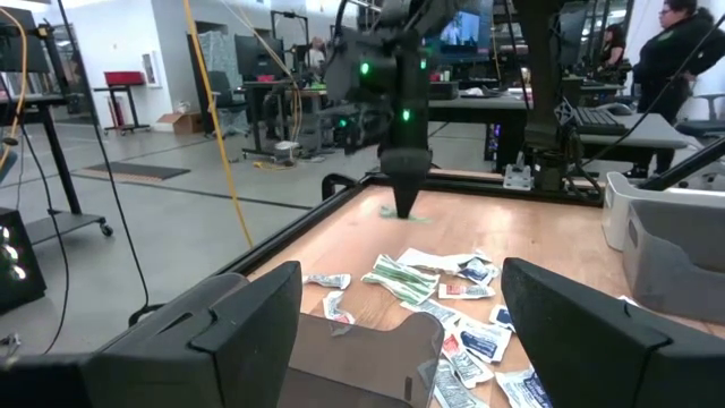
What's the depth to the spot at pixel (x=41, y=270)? The depth is 212.6 centimetres.
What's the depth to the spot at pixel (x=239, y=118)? The depth is 491.2 centimetres.
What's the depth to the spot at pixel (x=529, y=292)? The depth is 9.2 centimetres.
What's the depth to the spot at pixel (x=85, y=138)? The depth is 508.7 centimetres.
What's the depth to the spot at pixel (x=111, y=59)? The depth is 494.7 centimetres.
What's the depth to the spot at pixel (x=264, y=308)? The depth is 7.8 centimetres.
